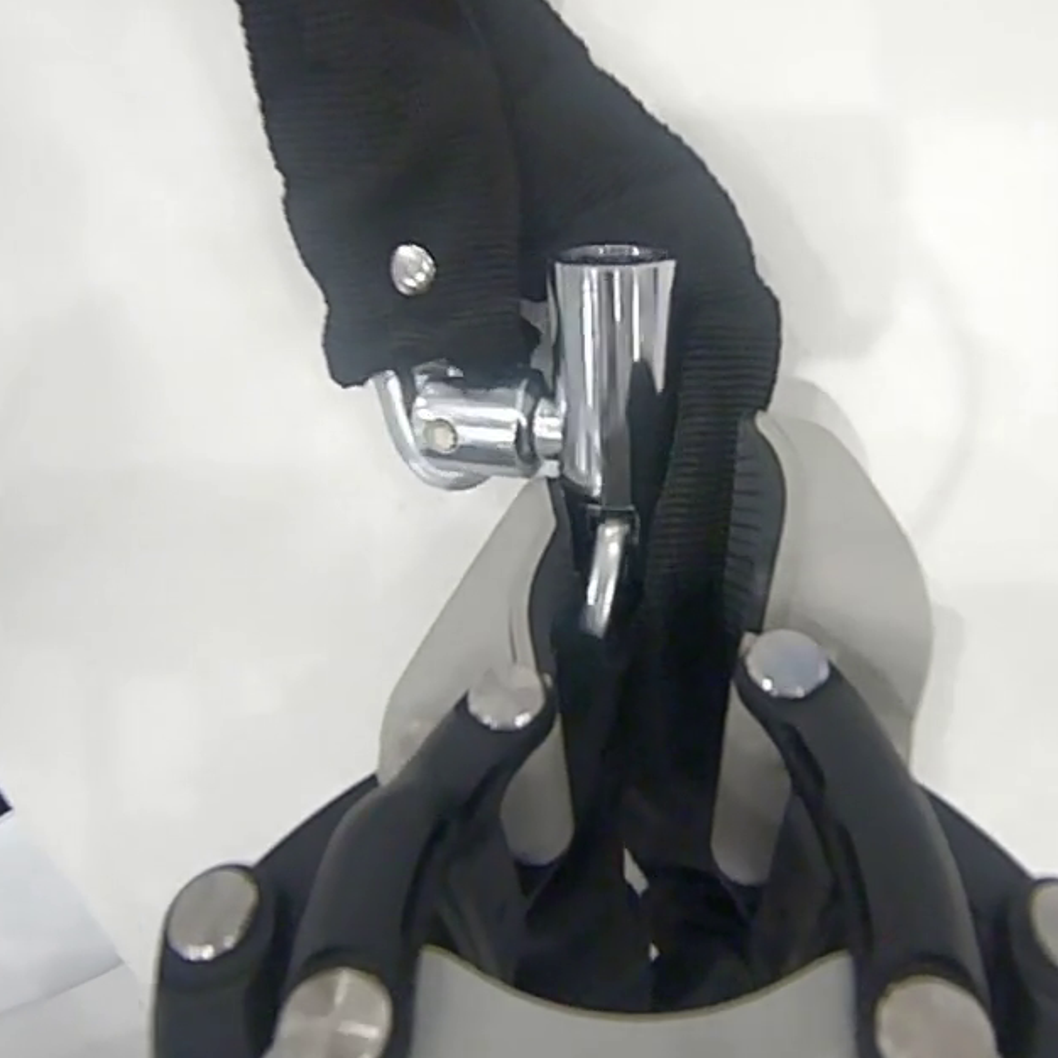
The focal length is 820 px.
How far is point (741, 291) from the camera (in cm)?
11.2
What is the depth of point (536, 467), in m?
0.12
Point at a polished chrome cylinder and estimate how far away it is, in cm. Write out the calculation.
Location: (609, 298)
Endpoints: (597, 506), (615, 245)
Apparent span = sqrt((615 - 597)**2 + (506 - 245)**2) = 262 px
True span ~ 3.5 cm
Distance = focal length * true span / apparent span = 820 * 3.5 / 262 = 11.0 cm
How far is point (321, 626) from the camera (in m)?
0.16
